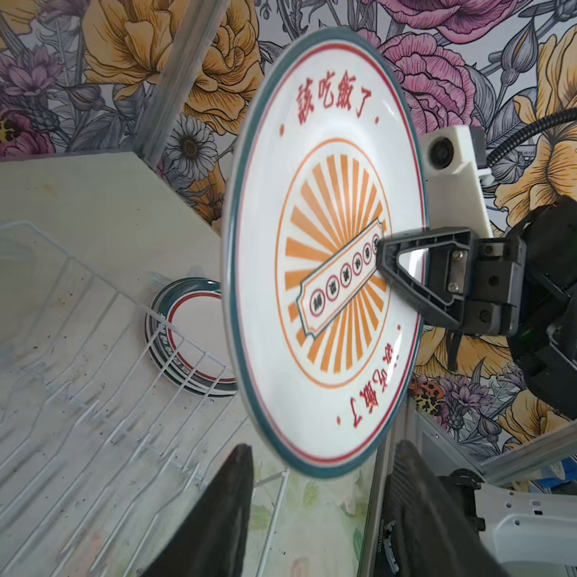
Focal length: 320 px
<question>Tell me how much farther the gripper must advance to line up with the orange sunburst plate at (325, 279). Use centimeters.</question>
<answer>6.4 centimeters</answer>
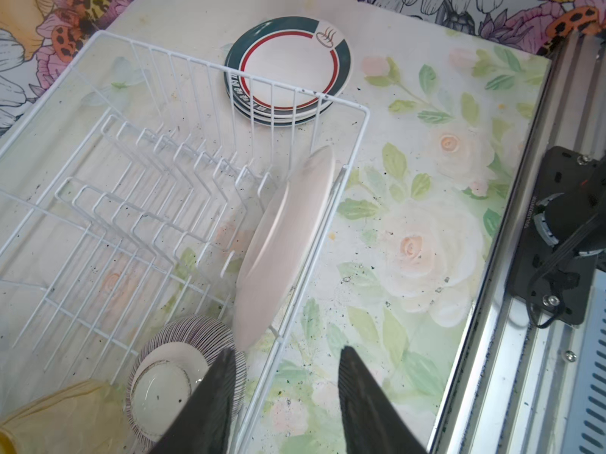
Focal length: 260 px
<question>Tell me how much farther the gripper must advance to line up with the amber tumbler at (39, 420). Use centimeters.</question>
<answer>4.9 centimeters</answer>
